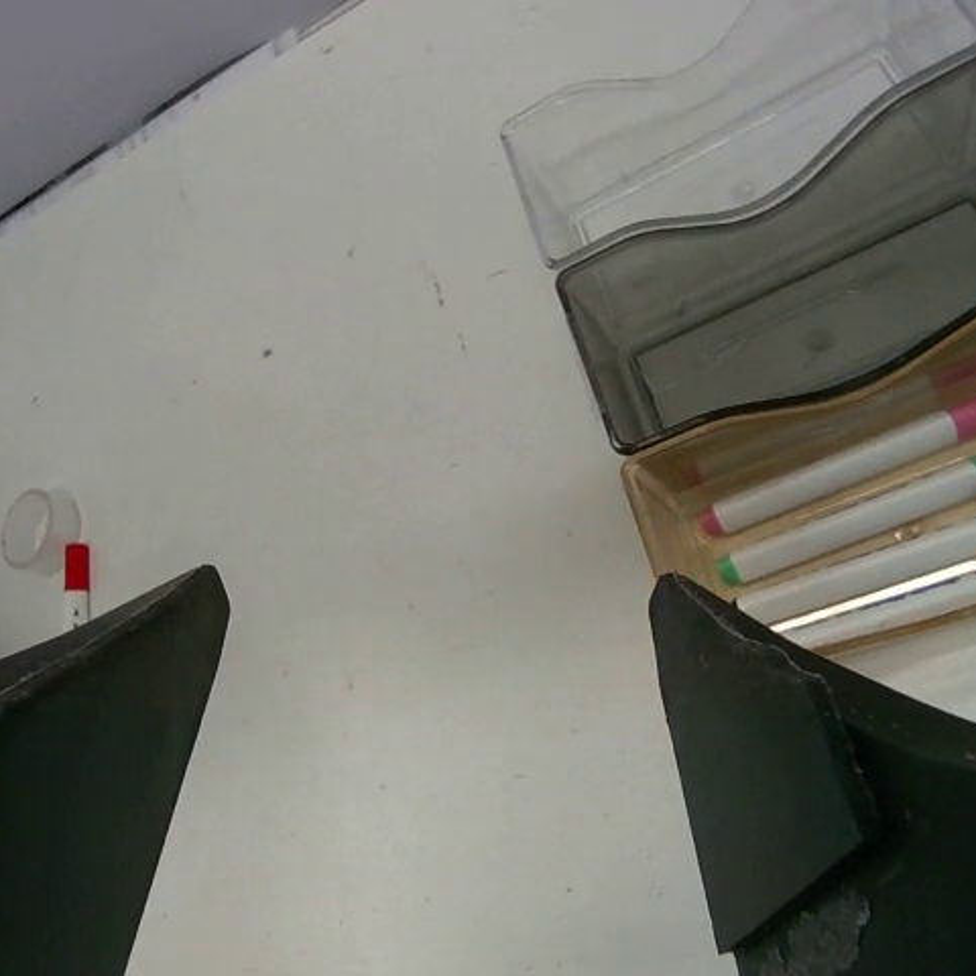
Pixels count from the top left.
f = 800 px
If I wanted my jaws lined up with the red-capped marker seen at <78, 554>, how far would I slide sideways? Reply in plain English. From here, 23.2 centimetres left.
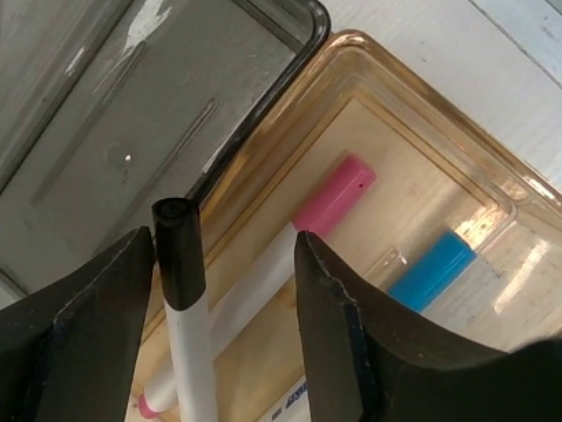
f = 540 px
If I wanted my jaws lined up with the pink marker seen at <352, 176>, how far would I slide sideways? Reply in plain English. From here, 4.0 centimetres right.
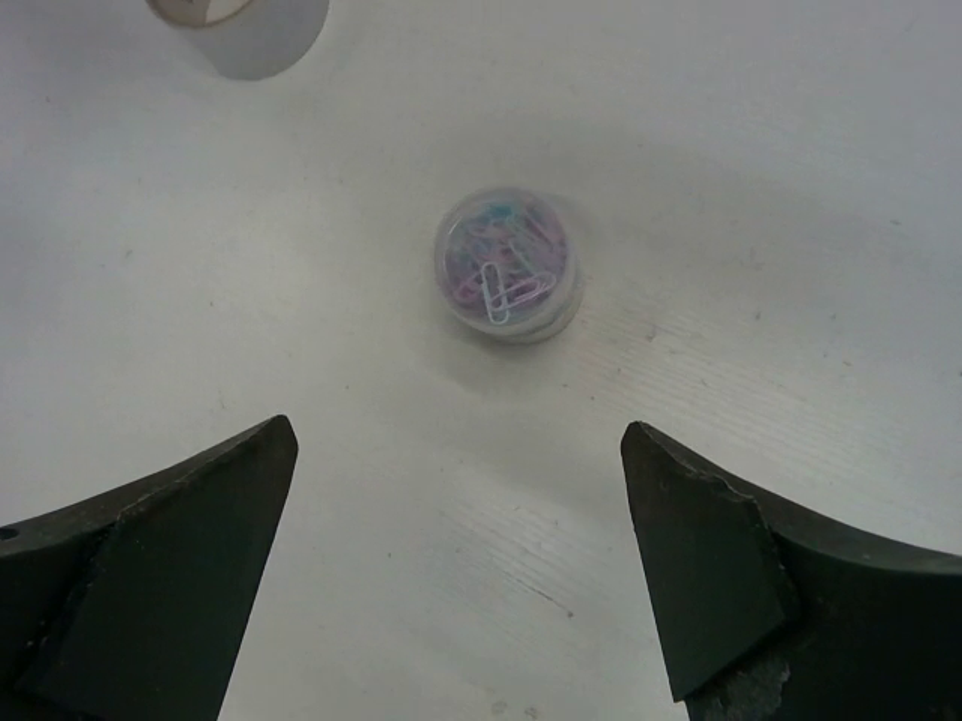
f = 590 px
If I wanted my jaws lined up with the tape roll seen at <251, 38>, how far would I slide sideways? Reply in plain English. From here, 12.2 centimetres left.
